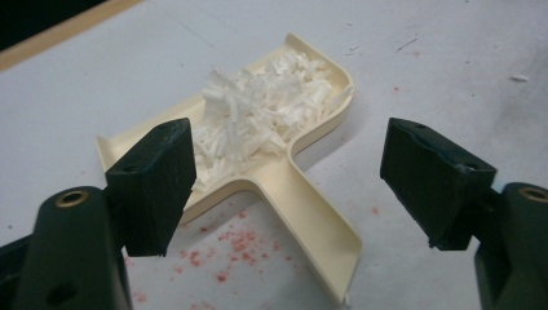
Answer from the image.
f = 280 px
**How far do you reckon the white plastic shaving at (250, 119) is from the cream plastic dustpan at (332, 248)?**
Approximately 9.0 cm

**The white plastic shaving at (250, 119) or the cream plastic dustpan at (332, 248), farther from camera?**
The white plastic shaving

